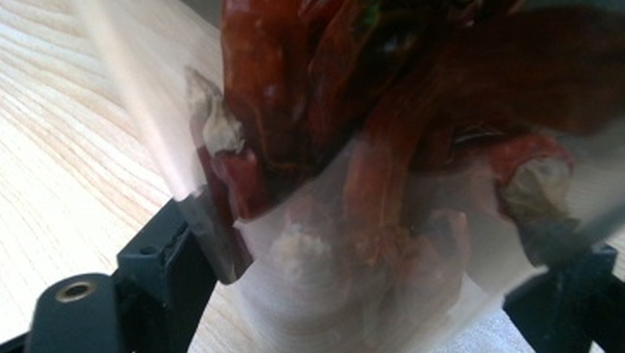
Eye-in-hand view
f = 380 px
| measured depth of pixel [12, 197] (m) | 0.163 |
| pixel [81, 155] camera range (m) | 0.176 |
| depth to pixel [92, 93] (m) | 0.198 |
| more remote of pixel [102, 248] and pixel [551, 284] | pixel [102, 248] |
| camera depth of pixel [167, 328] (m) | 0.070 |
